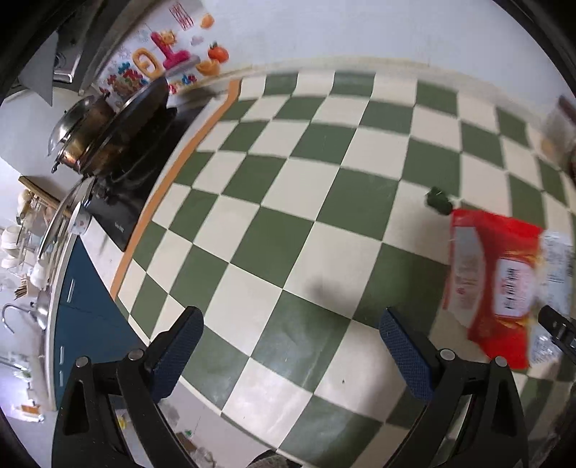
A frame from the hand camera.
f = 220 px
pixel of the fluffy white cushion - Fluffy white cushion not found.
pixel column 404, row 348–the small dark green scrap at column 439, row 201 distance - 17.9 centimetres.
